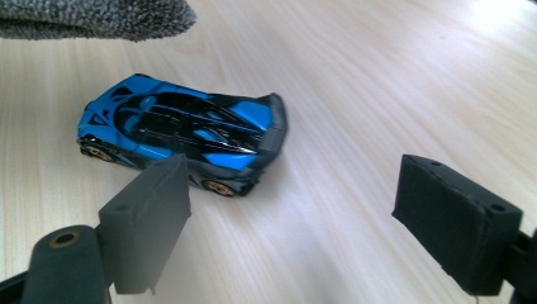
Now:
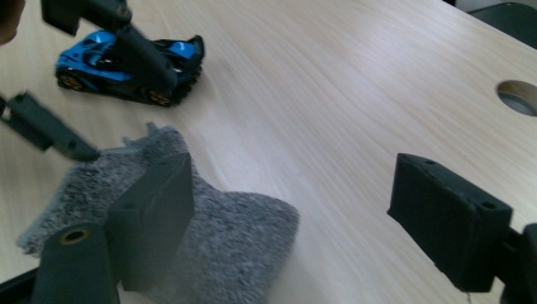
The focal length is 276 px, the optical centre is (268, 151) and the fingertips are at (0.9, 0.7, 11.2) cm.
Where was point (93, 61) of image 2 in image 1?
[128, 125]
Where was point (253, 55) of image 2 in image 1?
[343, 115]
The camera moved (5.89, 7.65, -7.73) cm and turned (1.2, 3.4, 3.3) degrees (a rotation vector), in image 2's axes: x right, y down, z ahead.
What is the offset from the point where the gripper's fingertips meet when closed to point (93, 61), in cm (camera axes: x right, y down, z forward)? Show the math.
Same point in image 1: (128, 125)
Lens distortion: small
Without the rotation = (128, 125) rotated by (-1.2, -3.4, -3.3) degrees = (106, 139)
Shift in y = 139 - 61 = 78 px
Pixels from centre = 139 - 151 = -12 px
Depth = (focal length * move down - pixels from centre * move ahead) / shift = (276 * 7.65 - (-12) * (-7.73)) / 78 = (2111.4 - 92.76) / 78 = 2018.64 / 78 = 25.9 cm
Right of the camera: about -16.6 cm
Down from the camera: about -8.6 cm
Offset = (right, down, depth) - fingertips = (-16.6, -8.6, 25.9) - (0.9, 0.7, 11.2) = (-17.5, -9.3, 14.7) cm
Is that point where the fingertips would close? no
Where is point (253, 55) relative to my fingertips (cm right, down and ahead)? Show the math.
Same point in image 1: (343, 115)
Lens distortion: small
Without the rotation = (343, 115) rotated by (-1.2, -3.4, -3.3) degrees = (324, 118)
Shift in x = 324 - 253 = 71 px
Pixels from centre = 324 - 268 = 56 px
Depth = (focal length * move right - pixels from centre * move ahead) / shift = (276 * 5.89 - 56 * (-7.73)) / 71 = (1625.64 - (-432.88)) / 71 = 2058.52 / 71 = 29.0 cm
Right of the camera = (x - centre x) * depth / focal length = (253 - 268) * 29.0 / 276 = -1.6 cm
Down from the camera = (y - centre y) * depth / focal length = (55 - 151) * 29.0 / 276 = -10.1 cm
Offset = (right, down, depth) - fingertips = (-1.6, -10.1, 29.0) - (0.9, 0.7, 11.2) = (-2.5, -10.8, 17.8) cm
Is that point where the fingertips would close? no
